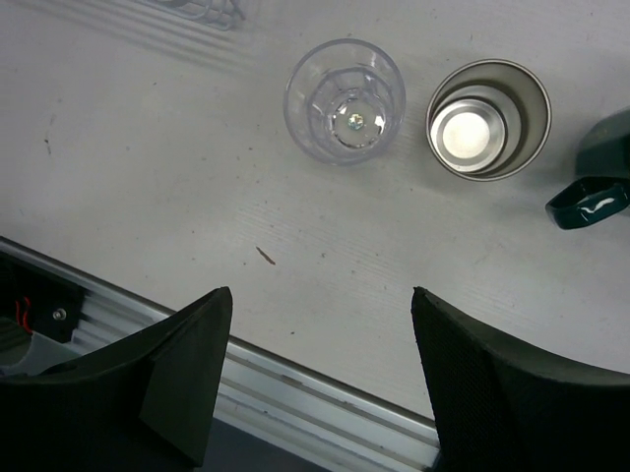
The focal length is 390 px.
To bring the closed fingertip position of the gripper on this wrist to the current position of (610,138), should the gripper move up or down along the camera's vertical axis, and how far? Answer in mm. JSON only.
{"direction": "up", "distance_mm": 83}

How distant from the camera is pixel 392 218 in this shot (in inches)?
13.62

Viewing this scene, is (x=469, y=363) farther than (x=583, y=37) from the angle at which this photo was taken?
No

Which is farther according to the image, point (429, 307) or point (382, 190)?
point (382, 190)

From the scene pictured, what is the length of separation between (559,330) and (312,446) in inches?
10.10

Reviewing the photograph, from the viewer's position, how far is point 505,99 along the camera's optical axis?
29.0cm

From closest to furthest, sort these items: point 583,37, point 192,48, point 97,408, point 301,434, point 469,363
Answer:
point 97,408 → point 469,363 → point 583,37 → point 192,48 → point 301,434

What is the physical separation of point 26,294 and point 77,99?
0.22 m

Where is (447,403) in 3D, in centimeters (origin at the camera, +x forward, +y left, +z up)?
(10.7, -3.5, -4.5)

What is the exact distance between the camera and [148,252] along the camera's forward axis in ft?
1.31

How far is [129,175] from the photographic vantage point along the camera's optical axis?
393 millimetres

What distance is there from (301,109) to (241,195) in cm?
9.8

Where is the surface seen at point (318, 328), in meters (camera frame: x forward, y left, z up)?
(0.374, 0.004, -0.084)

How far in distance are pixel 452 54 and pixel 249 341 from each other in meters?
0.32

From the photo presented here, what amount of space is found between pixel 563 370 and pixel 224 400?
1.272ft

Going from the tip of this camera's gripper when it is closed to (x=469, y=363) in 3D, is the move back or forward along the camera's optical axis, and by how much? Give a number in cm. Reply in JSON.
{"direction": "back", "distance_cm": 5.8}

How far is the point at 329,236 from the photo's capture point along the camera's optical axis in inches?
14.17

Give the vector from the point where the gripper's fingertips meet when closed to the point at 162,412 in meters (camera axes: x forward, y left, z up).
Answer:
(-0.063, 0.035, -0.020)

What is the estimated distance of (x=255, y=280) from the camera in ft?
1.25

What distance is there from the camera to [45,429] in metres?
0.05

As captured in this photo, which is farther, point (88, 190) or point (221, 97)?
point (88, 190)

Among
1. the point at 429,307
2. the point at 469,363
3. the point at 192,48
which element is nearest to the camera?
the point at 469,363

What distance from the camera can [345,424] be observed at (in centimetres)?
37.7

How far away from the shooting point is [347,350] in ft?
1.22

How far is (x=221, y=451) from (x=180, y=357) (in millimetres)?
377

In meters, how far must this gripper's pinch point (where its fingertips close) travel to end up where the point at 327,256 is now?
0.21

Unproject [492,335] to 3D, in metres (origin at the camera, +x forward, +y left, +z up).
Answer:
(0.096, -0.042, -0.023)
